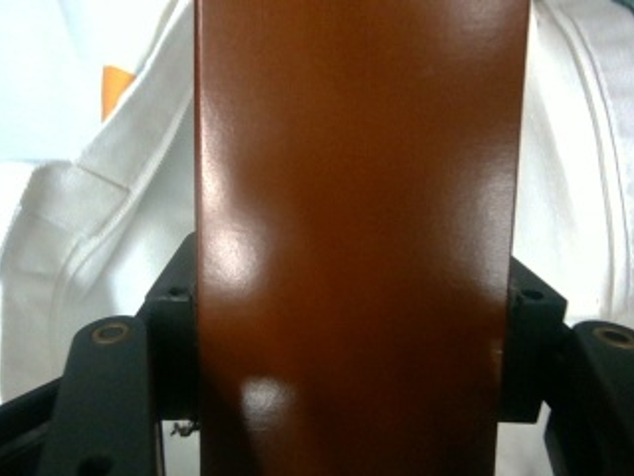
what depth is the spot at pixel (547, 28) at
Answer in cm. Approx. 19.3 cm
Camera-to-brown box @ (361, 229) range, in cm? Approx. 7.0 cm
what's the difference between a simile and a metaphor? a simile compares things using words like "like" or "as", while a metaphor says one thing is another.
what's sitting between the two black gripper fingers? a shiny brown box-like object
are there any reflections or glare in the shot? yes, there are a few bright, soft highlights on the shiny brown surface.
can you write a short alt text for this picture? a glossy brown object held between black gripper jaws above pale fabric.
